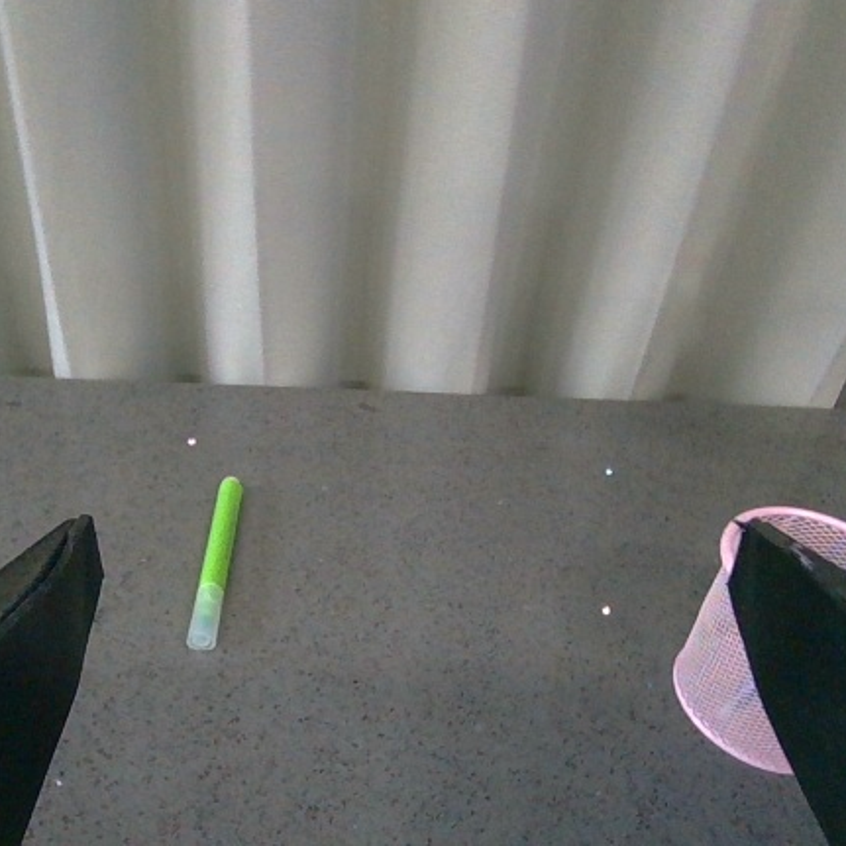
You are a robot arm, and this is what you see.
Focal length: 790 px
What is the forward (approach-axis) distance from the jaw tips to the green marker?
23.2 cm.

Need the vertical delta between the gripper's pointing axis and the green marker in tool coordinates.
Down: 26.3 cm.

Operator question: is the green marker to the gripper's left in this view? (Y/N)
Y.

